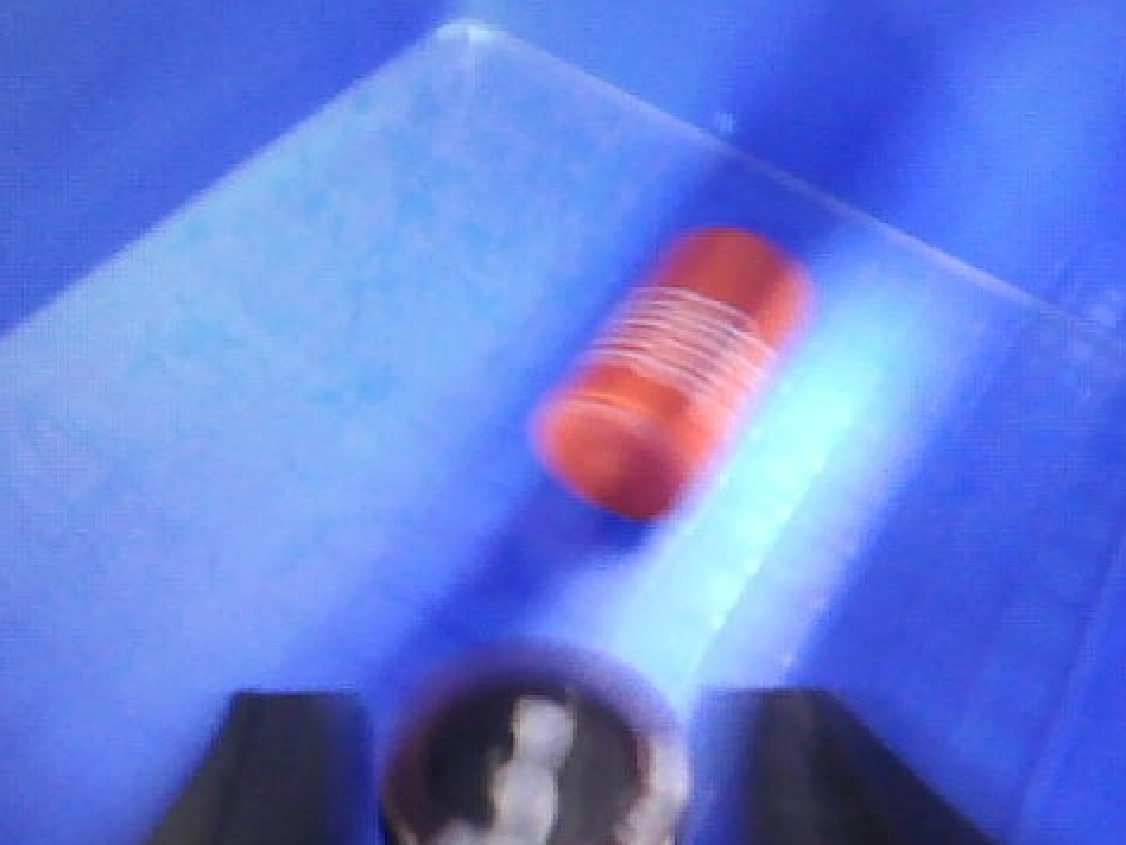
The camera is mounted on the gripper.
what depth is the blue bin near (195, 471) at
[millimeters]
Roughly 332 millimeters from the viewpoint.
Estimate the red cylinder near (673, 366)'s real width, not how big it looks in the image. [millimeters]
I'd put it at 45 millimeters.
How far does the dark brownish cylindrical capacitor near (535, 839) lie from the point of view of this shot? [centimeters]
11.3 centimeters.
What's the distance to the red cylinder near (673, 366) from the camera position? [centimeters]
Depth: 31.5 centimeters.
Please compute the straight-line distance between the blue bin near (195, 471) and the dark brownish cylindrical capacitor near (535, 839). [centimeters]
Best guess: 24.0 centimeters.
